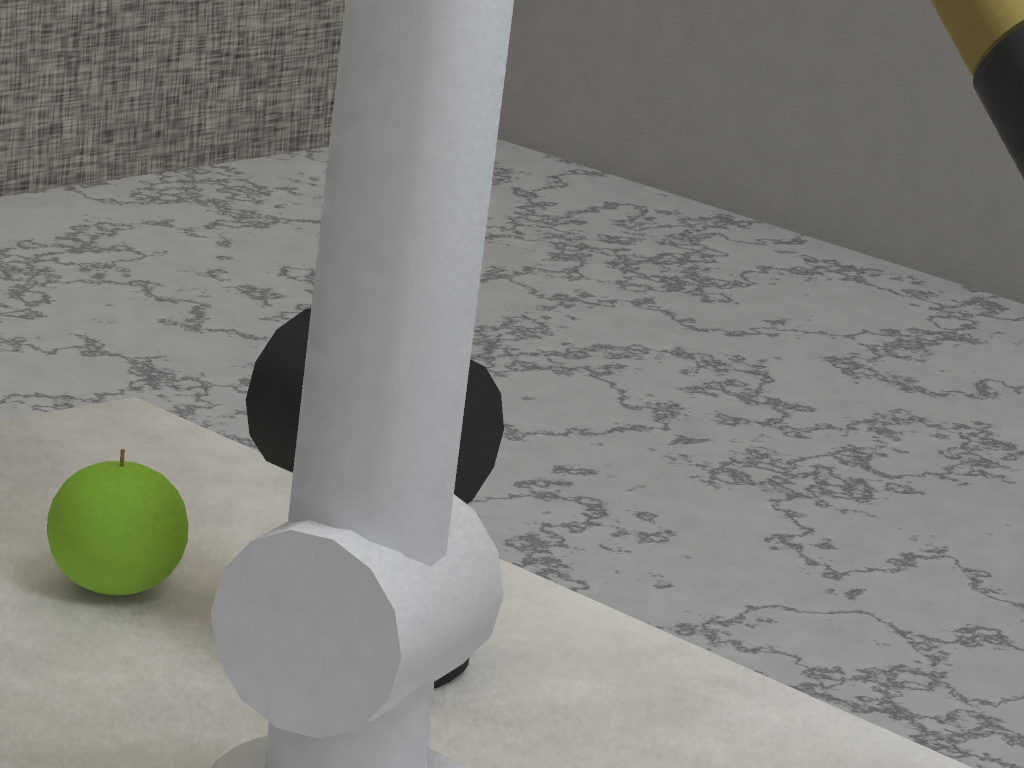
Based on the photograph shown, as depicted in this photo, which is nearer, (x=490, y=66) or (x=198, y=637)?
(x=490, y=66)

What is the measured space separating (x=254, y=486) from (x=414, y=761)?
0.60 m

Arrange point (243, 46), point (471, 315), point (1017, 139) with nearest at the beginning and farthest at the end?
point (1017, 139) → point (471, 315) → point (243, 46)

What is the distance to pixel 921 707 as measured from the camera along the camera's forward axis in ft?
15.33

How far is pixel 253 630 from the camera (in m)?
2.20

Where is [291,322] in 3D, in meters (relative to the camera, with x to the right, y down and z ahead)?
(-0.125, -0.035, 2.500)

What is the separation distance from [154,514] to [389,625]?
1.418 ft

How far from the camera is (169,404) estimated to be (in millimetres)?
5472

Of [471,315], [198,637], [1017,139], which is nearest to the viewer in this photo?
[1017,139]

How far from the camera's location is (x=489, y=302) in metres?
6.05

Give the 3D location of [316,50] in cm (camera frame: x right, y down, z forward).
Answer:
(-29.9, -50.9, 674.7)

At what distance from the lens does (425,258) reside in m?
2.14

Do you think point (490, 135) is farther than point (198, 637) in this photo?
No

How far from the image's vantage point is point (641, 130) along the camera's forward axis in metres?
6.75

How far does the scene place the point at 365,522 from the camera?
2179mm

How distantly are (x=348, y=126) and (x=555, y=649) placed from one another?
53.3cm

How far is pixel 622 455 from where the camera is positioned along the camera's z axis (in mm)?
5431

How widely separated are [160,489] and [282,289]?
3.45 meters

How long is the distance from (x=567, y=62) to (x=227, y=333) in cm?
121.9

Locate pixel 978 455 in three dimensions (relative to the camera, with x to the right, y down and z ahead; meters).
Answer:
(0.587, 0.090, 5.560)

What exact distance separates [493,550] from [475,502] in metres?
2.95

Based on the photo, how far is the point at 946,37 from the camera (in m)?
6.31
